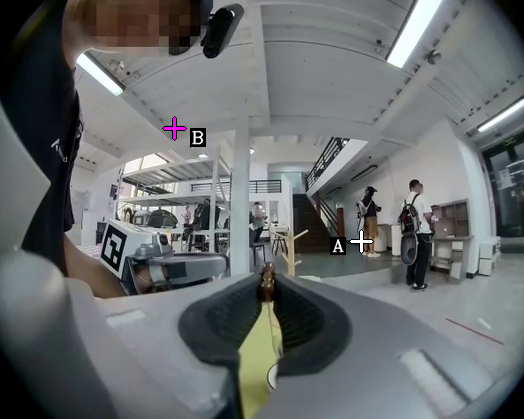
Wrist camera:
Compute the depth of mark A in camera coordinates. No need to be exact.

4.2 m

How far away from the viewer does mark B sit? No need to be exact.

2.2 m

